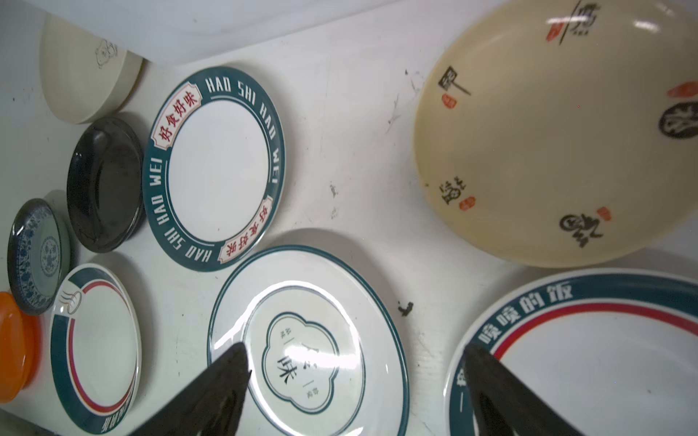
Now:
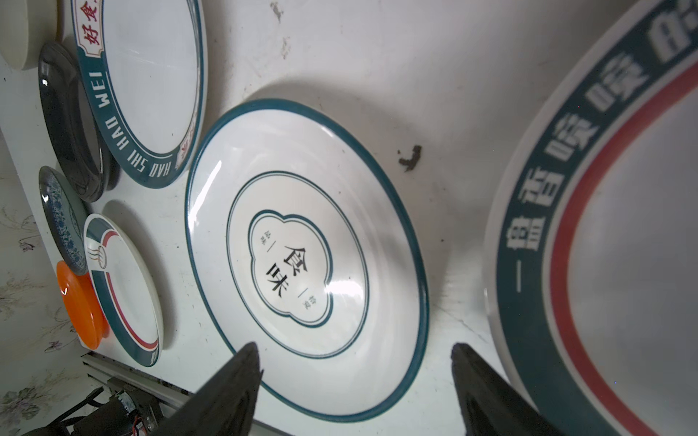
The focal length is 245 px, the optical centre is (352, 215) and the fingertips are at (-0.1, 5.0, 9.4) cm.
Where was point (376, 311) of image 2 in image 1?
[367, 408]
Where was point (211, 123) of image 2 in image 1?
[267, 243]
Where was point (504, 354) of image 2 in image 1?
out of view
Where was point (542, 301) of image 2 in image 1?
[472, 420]
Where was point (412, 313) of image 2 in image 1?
[397, 409]
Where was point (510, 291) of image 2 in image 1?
[456, 410]
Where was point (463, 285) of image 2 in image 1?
[428, 398]
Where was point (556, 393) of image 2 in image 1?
out of view
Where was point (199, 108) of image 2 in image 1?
[261, 228]
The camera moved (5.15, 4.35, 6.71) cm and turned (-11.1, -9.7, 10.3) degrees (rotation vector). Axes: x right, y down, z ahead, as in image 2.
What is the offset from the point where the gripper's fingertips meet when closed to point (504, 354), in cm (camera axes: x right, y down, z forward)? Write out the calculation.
In image 1: out of view, so can't triangulate
Depth ≈ 9.4 cm
Right of the camera ≈ 5.9 cm
Down from the camera ≈ 5.0 cm
From the fingertips = (right, down, depth) - fingertips = (5.9, 5.0, 9.4) - (-0.1, 5.0, 9.4) = (6.0, 0.0, 0.0) cm
Would the fingertips close on that exact spot? no
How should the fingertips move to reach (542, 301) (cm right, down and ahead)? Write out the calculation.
In image 1: (472, 420)
Lens distortion: small, but non-square pixels can throw off triangulation
Depth ≈ 9.1 cm
Right of the camera ≈ 7.1 cm
Down from the camera ≈ 3.0 cm
From the fingertips = (right, down, depth) - fingertips = (7.1, 3.0, 9.1) - (-0.1, 5.0, 9.4) = (7.2, -2.0, -0.3) cm
Would the fingertips close on that exact spot? no
